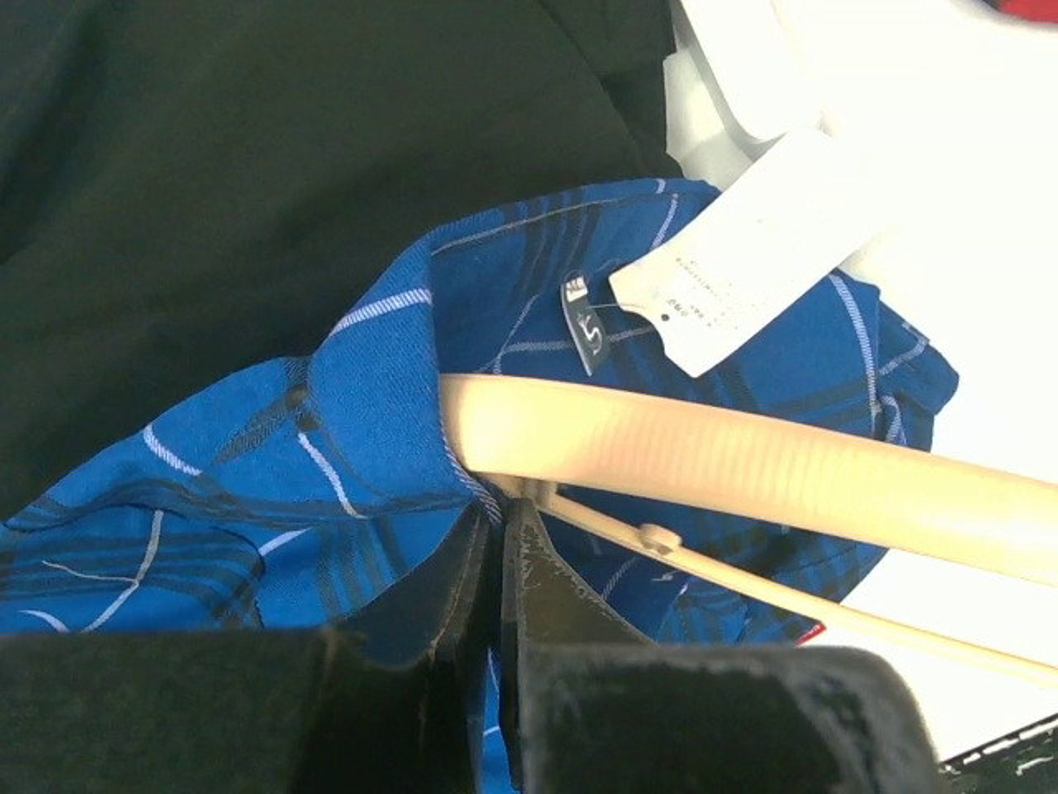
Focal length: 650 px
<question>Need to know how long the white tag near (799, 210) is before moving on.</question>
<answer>9.4 cm</answer>
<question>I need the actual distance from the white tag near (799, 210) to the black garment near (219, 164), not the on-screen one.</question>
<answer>20.9 cm</answer>
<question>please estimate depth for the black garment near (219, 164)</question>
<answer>22.7 cm</answer>
